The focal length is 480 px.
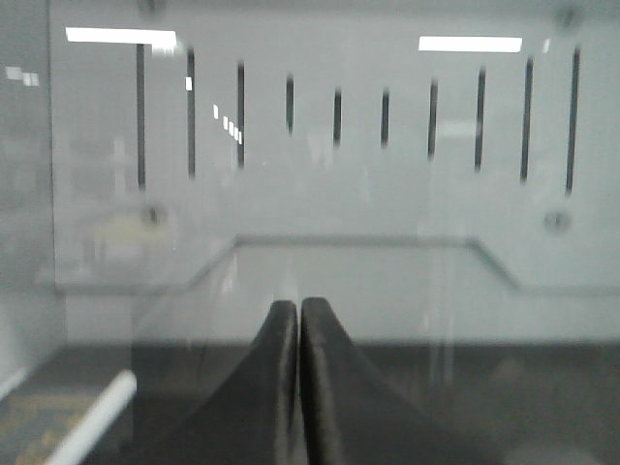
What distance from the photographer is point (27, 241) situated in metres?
0.87

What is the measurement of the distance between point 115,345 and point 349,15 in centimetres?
84.3

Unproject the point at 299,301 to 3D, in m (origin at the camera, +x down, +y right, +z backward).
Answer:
(0.190, 0.003, -1.006)

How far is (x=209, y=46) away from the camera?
0.95 meters

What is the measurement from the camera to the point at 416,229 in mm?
1002

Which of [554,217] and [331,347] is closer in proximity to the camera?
[331,347]

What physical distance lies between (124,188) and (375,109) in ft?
1.76

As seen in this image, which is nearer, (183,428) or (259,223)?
(183,428)

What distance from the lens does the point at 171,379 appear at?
855 millimetres

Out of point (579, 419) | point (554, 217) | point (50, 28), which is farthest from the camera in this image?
point (554, 217)

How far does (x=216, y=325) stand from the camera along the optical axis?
102.3cm

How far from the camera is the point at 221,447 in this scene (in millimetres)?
60

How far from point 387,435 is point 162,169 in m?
0.95

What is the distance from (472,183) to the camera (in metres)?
1.00

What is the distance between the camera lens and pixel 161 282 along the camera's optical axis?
993mm

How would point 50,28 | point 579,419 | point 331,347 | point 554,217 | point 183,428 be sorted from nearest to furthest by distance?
point 183,428
point 331,347
point 579,419
point 50,28
point 554,217

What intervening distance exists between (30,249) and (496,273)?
93.7 cm

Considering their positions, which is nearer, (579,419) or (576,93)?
(579,419)

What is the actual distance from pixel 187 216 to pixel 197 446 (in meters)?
0.94

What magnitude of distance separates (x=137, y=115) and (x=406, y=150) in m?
0.55

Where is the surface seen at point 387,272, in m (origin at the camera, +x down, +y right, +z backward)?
(0.130, 0.191, -1.022)

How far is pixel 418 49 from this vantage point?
97.7 cm

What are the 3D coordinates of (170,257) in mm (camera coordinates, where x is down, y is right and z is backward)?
(93, -266, -983)
